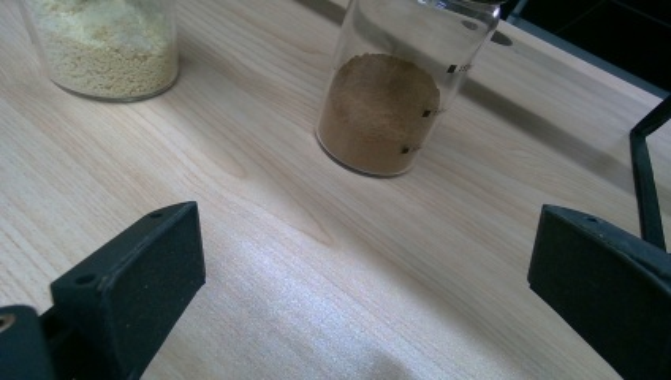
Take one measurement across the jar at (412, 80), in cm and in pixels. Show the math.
True size: about 5.5 cm
Endpoints: (334, 58), (456, 93)
Size in pixels = sqrt((456 - 334)^2 + (93 - 58)^2) = 127 px
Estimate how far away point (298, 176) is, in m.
0.159
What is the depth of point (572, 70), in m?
0.383
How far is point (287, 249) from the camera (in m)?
0.132
